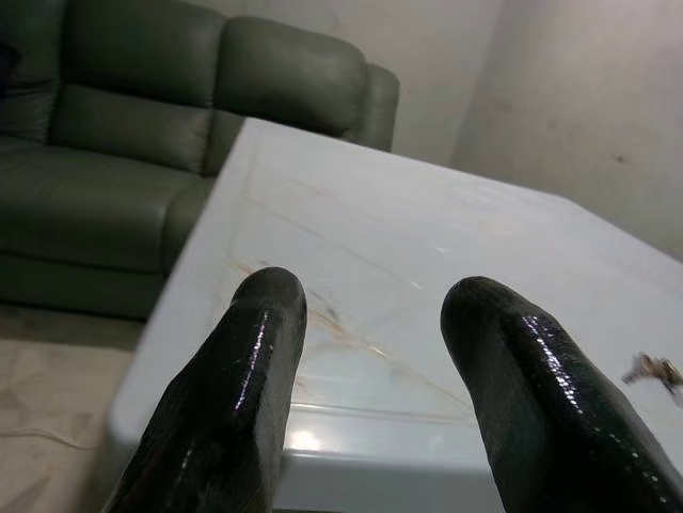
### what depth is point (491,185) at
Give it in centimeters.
89.0cm.

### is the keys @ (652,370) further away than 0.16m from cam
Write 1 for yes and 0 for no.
1

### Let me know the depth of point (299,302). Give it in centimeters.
9.2cm.

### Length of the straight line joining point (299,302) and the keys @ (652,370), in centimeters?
37.5cm.

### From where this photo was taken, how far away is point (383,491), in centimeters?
19.9cm.

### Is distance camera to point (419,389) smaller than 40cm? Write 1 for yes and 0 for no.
1

